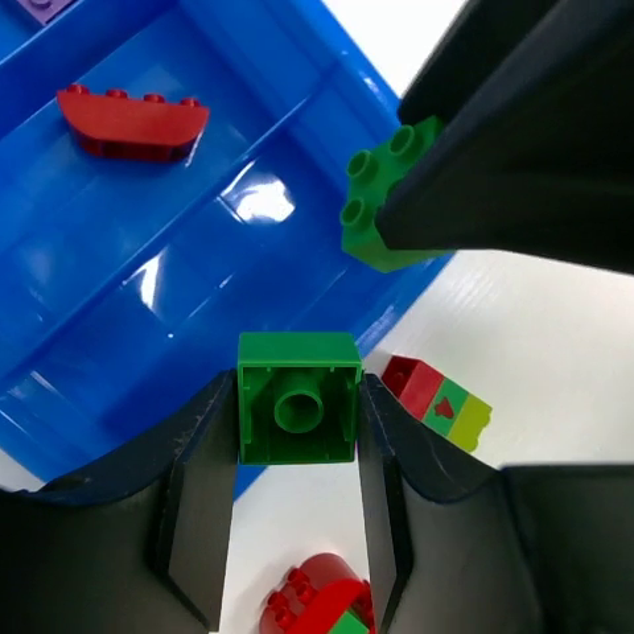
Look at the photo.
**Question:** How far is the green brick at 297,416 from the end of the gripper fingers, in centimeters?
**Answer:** 1.2 centimeters

